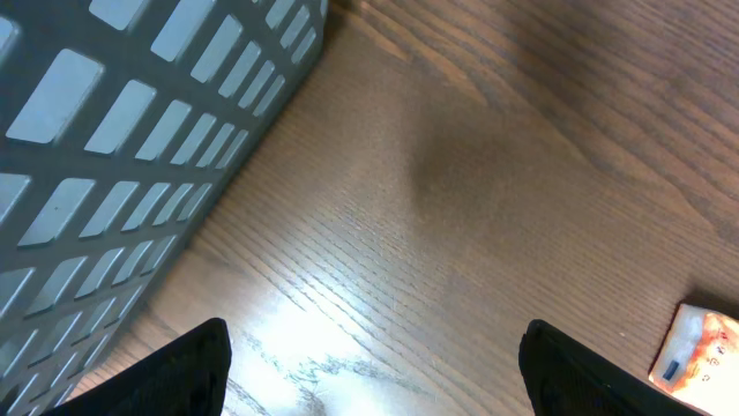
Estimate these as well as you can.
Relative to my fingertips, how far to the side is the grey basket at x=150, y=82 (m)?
Something like 0.070 m to the left.
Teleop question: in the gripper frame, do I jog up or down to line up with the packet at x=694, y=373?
Go down.
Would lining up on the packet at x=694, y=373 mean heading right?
yes
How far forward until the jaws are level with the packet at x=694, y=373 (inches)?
3.2 in.
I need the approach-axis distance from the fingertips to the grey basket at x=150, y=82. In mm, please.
54 mm.
